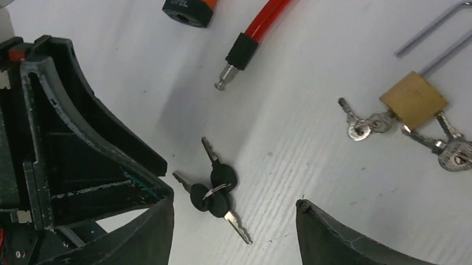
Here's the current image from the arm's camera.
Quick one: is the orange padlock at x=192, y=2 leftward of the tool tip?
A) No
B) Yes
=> B
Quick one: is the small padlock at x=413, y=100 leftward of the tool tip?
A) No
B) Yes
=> A
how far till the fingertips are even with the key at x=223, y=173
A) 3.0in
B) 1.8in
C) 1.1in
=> A
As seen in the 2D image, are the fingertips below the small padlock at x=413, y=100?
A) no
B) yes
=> B
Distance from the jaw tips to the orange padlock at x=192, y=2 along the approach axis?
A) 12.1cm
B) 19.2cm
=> B
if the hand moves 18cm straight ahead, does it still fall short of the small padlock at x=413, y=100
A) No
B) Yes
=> A
